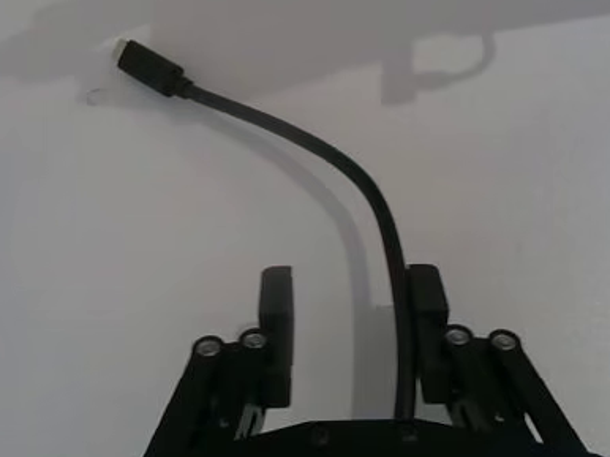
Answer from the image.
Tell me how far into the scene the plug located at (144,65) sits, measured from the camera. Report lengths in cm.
25.1 centimetres.
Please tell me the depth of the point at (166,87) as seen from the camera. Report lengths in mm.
247 millimetres.
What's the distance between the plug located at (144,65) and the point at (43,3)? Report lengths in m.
0.093 metres.
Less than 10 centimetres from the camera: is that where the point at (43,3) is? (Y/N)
N.
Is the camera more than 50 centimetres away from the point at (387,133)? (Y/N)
N.
